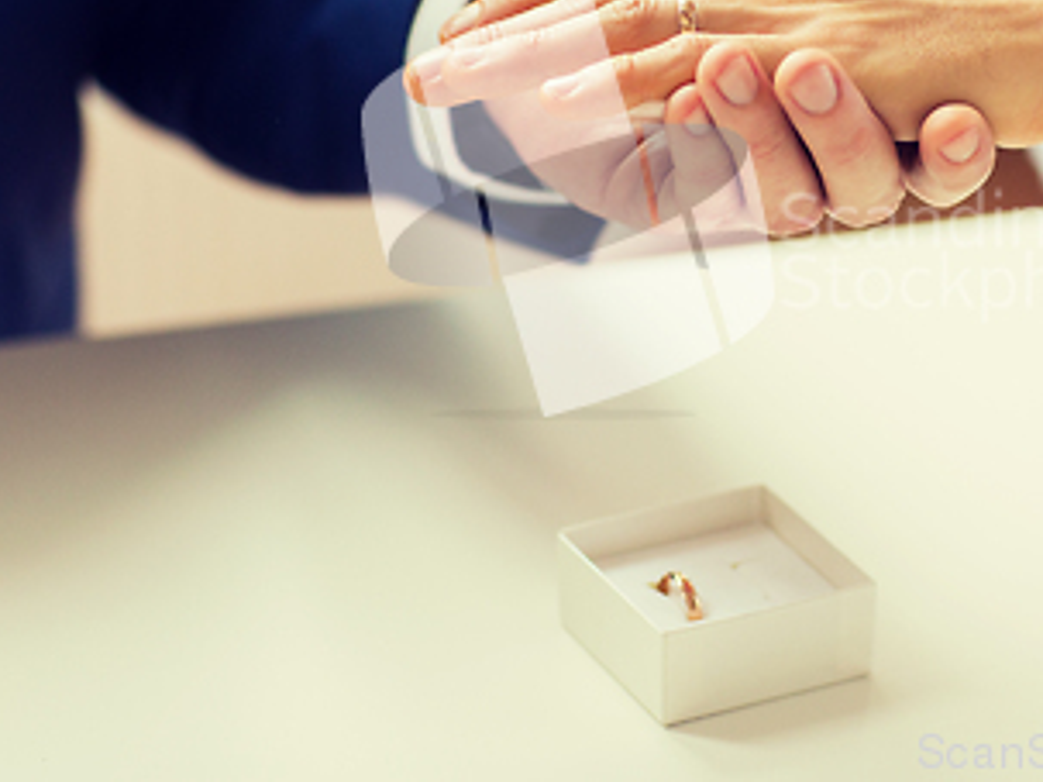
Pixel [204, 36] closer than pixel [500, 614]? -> no
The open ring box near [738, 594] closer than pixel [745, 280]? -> yes
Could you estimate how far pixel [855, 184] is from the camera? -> 55.5 centimetres
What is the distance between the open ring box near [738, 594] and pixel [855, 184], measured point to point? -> 11.9 centimetres
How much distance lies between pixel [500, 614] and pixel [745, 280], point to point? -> 15.2 centimetres
